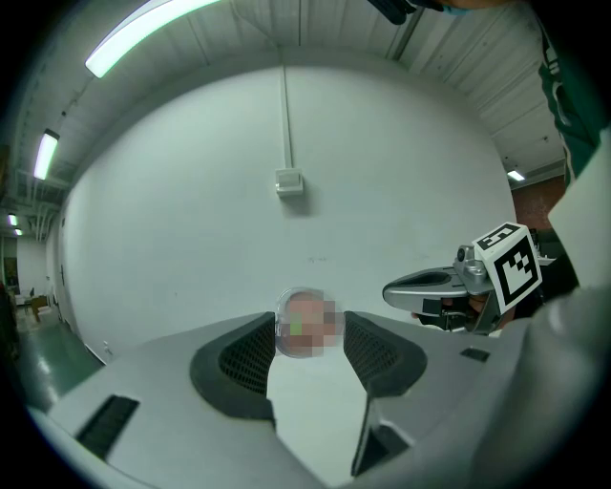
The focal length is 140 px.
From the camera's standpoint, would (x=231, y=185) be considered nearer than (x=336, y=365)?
No

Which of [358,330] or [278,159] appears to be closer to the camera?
[358,330]

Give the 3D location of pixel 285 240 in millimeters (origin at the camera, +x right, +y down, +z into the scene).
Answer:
(-73, -7, 477)

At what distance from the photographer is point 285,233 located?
18.81 inches

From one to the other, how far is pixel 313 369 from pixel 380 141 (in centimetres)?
87.4

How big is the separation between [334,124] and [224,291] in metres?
0.79

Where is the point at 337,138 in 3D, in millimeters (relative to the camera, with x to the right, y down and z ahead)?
(118, -414, 499)

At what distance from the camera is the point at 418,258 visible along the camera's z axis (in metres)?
0.49

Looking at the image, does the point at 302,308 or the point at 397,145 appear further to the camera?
the point at 397,145

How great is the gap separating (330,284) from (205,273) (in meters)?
0.46

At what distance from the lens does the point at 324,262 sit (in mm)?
477

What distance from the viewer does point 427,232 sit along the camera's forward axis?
1.620 ft

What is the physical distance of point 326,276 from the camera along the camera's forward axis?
0.47m

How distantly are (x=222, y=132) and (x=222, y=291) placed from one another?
0.67 metres

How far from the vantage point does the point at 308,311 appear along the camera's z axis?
0.10 m

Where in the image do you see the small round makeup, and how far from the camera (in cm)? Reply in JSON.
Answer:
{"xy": [308, 319], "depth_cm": 9.7}

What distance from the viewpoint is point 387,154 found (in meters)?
0.50

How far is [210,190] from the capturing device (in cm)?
47.5
